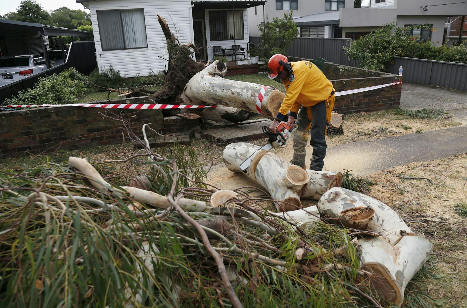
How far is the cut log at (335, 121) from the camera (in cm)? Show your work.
Edges: (337, 113), (334, 127)
Real size: about 28.3 cm
Apparent size = sqrt((337 - 334)^2 + (127 - 113)^2) = 14 px
Focal length: about 350 px
Distance = focal length * real size / apparent size = 350 * 28.3 / 14 = 707.5 cm
